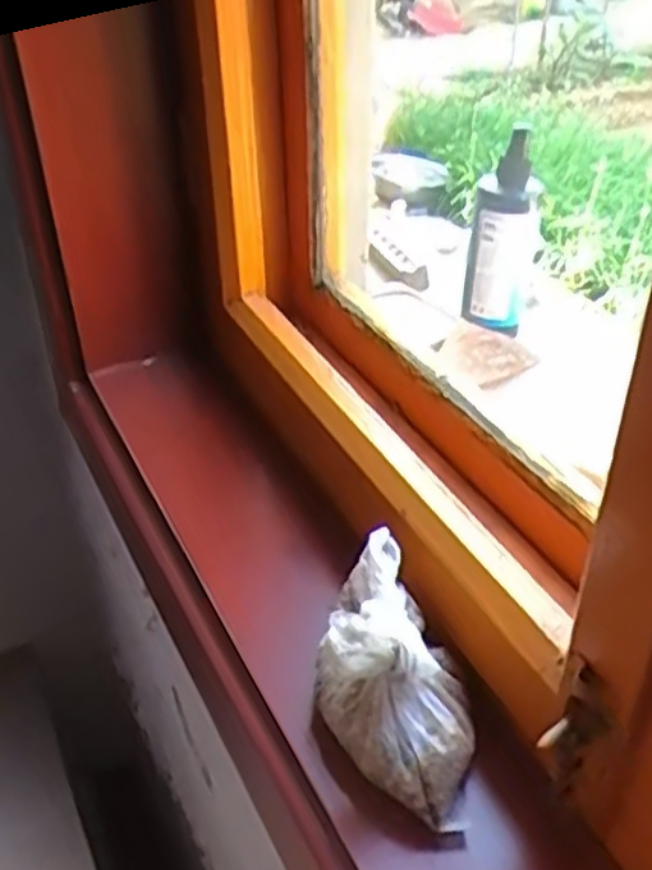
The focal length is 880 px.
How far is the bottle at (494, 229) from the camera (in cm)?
72.9
